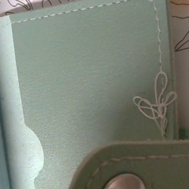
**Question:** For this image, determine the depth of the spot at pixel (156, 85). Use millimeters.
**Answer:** 74 millimeters

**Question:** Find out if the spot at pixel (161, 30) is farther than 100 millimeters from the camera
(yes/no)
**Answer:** no

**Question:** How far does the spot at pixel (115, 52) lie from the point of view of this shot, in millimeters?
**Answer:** 78 millimeters

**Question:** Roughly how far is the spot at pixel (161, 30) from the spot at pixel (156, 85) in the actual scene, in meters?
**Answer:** 0.015 meters

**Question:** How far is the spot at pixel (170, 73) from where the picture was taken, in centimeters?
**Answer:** 7.1 centimeters

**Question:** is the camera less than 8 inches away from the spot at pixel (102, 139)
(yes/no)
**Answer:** yes

